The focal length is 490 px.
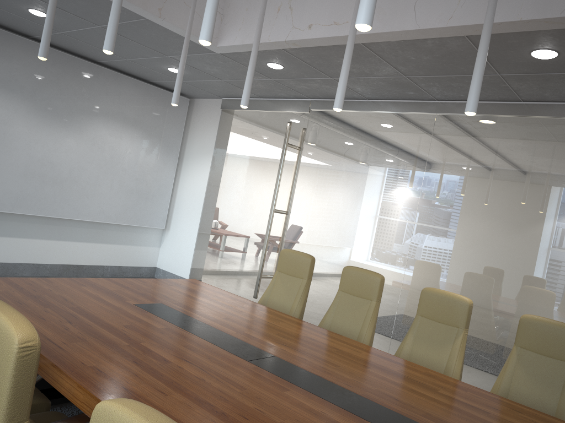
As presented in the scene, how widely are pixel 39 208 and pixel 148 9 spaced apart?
12.8 feet

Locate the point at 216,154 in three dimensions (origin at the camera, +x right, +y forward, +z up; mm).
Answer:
(-1176, 8651, 1010)

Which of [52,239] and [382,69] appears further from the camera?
[52,239]

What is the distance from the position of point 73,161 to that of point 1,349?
6.91 meters

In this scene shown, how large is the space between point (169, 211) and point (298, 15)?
5.41 meters

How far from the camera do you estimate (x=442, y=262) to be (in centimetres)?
588

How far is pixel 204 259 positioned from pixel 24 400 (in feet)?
23.9

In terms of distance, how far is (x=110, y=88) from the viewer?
7900 millimetres

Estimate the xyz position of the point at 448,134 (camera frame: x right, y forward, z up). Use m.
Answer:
(2.04, 6.02, 0.95)

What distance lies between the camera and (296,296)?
4.94m

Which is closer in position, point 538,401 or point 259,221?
point 538,401

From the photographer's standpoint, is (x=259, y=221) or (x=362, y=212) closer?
(x=362, y=212)

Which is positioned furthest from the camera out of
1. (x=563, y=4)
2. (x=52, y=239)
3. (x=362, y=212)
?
(x=52, y=239)

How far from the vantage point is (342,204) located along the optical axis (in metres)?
6.88

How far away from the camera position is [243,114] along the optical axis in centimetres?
834

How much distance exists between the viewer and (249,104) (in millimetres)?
8226

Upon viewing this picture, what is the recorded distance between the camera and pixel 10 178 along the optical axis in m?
6.98

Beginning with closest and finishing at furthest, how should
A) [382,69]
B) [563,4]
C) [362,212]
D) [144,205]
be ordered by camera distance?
[563,4]
[382,69]
[362,212]
[144,205]

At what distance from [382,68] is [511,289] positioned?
110 inches

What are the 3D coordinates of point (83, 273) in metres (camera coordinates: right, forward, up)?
(-3.37, 8.26, -1.05)

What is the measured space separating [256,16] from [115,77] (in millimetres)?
3613

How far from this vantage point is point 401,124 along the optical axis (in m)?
6.43

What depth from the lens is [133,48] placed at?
6.46 meters
